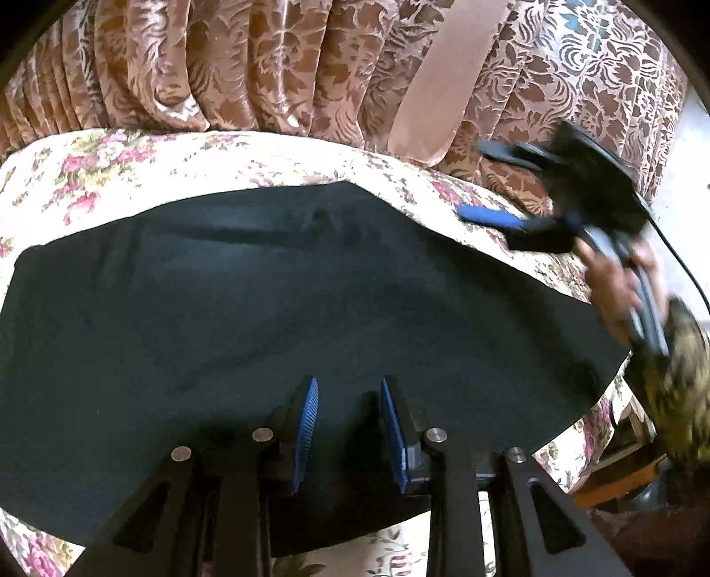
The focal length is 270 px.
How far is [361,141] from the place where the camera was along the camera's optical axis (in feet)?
1.424

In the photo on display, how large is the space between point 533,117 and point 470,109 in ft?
0.571

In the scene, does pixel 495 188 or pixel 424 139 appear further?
pixel 495 188

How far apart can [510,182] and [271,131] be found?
22.84 inches

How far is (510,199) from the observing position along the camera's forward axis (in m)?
0.610

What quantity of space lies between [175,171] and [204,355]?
0.238 meters

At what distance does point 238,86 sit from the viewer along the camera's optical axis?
292 millimetres

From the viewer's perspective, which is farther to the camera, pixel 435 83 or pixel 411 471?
pixel 435 83

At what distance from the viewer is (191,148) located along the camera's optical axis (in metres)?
0.270

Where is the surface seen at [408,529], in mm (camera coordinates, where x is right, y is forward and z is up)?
(34, 115, -125)

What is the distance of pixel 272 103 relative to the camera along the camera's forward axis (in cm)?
34.5

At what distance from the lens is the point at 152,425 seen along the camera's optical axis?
9.9 centimetres

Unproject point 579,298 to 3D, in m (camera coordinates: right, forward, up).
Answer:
(0.523, 0.456, 0.025)

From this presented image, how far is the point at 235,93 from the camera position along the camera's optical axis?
0.991ft

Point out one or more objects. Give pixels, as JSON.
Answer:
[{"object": "brown patterned curtain", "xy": [311, 62]}, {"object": "black pants", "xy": [275, 311]}, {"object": "floral bedspread", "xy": [133, 160]}]

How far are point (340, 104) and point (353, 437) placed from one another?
1.564ft

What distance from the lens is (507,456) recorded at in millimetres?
65

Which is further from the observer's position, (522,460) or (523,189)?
(523,189)
